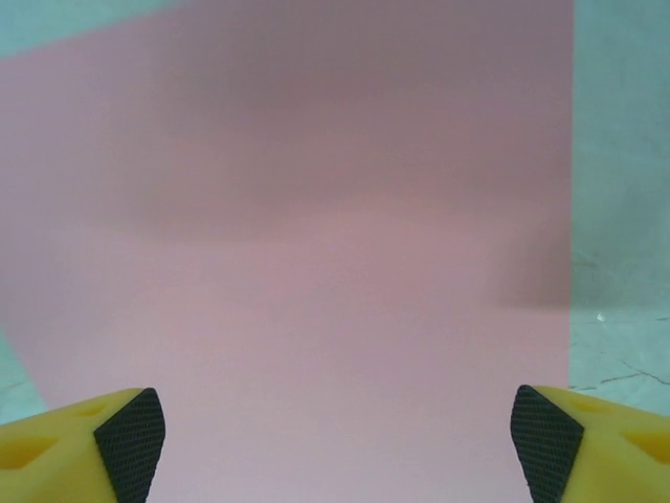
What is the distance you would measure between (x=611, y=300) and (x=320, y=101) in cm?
8.9

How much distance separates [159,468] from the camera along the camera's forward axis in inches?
6.82

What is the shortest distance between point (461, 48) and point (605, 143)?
38mm

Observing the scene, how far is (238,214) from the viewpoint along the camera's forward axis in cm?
11.6

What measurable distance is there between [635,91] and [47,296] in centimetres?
18.1

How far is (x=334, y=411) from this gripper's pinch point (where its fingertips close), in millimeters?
50

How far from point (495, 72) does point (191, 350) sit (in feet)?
0.403

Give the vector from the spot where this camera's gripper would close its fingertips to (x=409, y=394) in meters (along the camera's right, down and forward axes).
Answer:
(0.024, 0.010, 0.037)

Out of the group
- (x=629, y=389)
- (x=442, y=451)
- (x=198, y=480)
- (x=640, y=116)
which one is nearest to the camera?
(x=640, y=116)

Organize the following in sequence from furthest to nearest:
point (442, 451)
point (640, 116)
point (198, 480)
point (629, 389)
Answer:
point (198, 480) → point (442, 451) → point (629, 389) → point (640, 116)

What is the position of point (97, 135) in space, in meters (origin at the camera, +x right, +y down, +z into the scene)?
(-0.065, -0.033, 0.115)

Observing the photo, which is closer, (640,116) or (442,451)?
(640,116)

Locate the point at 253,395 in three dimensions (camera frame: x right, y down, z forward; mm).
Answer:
(-27, 50, 144)

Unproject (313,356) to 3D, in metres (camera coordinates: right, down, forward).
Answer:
(-0.005, 0.033, 0.131)

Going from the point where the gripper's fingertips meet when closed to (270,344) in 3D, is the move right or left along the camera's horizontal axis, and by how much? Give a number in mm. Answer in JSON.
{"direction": "left", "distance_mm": 21}

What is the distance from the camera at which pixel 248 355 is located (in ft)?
0.449

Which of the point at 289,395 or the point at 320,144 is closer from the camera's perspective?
the point at 320,144

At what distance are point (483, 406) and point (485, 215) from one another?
62mm

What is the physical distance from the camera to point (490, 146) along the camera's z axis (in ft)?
0.313

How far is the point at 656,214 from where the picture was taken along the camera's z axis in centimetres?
9.4

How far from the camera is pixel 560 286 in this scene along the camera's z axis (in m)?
0.106

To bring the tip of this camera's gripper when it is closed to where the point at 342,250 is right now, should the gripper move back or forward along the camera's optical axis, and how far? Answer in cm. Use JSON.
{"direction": "forward", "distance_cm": 2.1}

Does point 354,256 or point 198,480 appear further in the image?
point 198,480

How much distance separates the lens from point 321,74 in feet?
0.316

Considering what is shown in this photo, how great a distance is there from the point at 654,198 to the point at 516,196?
3.0 cm

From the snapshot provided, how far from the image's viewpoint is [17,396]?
0.172 m

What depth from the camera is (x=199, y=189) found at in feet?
0.377
